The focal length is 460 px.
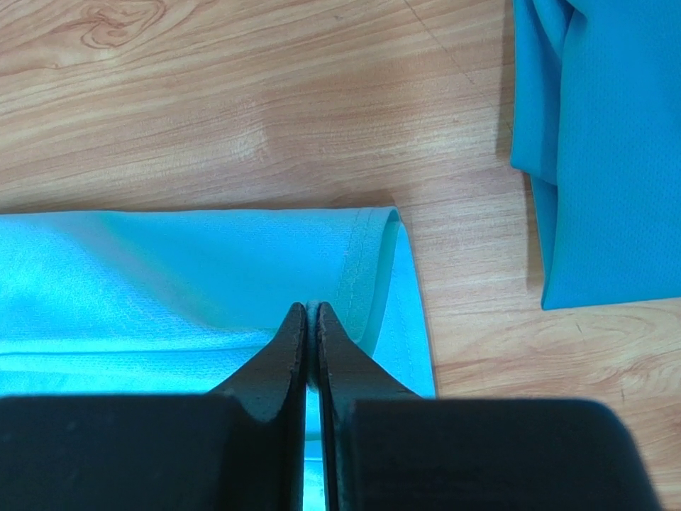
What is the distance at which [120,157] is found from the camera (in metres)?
0.226

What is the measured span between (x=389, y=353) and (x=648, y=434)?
13.2cm

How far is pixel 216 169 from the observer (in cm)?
22.2

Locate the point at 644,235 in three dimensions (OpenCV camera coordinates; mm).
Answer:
(109, -7, 169)

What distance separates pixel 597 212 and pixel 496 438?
16.2cm

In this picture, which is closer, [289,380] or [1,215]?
[289,380]

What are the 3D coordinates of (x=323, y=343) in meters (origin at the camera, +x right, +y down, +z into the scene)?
(-0.004, 0.020, 0.105)

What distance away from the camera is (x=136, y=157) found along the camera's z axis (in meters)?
0.225

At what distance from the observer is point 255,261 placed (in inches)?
8.51

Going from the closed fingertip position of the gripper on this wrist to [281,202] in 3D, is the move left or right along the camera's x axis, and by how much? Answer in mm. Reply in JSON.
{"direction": "left", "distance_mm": 21}

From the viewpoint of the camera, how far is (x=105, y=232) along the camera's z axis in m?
0.229

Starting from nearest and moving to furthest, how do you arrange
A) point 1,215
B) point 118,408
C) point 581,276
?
point 118,408
point 581,276
point 1,215

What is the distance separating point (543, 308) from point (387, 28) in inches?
5.45

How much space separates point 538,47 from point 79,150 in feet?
0.713

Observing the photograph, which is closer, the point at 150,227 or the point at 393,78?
the point at 393,78

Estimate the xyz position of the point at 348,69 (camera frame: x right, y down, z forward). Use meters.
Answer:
(0.003, -0.083, 0.203)

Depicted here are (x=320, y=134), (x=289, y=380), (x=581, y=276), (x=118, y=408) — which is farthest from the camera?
(x=320, y=134)

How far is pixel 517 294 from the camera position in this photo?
220 mm

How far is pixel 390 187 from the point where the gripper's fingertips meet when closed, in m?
0.087

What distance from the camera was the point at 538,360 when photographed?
22.7 centimetres

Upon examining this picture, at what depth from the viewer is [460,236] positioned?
0.710 feet

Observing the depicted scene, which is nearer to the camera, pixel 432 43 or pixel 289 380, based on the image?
pixel 289 380

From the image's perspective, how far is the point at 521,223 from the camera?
212 mm

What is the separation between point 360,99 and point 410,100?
2.2cm

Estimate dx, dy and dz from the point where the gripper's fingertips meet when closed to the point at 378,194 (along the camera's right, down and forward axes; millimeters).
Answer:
(26, -45, 66)

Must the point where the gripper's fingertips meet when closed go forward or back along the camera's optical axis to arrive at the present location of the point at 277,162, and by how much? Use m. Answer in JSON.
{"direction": "forward", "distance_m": 0.068}

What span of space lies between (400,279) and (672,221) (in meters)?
0.107
